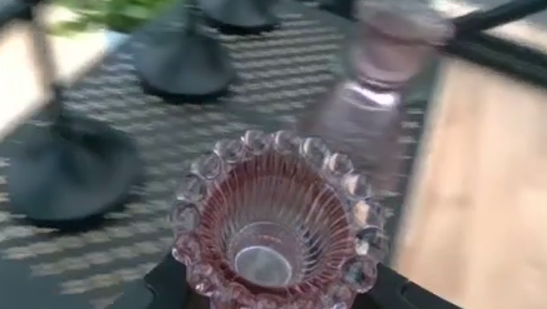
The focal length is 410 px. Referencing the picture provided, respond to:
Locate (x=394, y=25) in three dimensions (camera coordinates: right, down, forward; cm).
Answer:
(5.0, -5.4, 18.0)

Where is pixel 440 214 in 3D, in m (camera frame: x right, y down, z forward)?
(0.165, 0.061, 0.420)

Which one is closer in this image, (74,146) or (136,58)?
(74,146)

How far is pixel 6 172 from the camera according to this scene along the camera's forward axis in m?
0.18

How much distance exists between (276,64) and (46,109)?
0.520 feet

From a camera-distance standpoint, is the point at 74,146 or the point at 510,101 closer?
the point at 74,146

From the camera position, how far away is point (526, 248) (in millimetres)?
413

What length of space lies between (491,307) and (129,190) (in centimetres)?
32.7

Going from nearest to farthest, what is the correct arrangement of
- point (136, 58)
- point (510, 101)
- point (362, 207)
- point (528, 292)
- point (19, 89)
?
point (362, 207)
point (136, 58)
point (528, 292)
point (19, 89)
point (510, 101)

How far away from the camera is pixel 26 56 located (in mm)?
454

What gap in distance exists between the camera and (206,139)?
9.35 inches

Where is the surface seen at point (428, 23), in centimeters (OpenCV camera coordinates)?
(6.6, -5.6, 18.6)

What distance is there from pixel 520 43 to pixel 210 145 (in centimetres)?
59.8

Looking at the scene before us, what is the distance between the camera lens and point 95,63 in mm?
262

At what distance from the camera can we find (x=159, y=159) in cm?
22.1

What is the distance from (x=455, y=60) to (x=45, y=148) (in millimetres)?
586

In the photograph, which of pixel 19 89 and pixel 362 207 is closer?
pixel 362 207

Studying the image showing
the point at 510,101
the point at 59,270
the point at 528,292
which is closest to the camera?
the point at 59,270

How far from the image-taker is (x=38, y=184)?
17.9cm

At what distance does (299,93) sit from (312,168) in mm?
205

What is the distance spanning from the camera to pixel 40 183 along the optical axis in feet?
0.59

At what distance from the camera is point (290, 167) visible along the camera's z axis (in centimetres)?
8.5
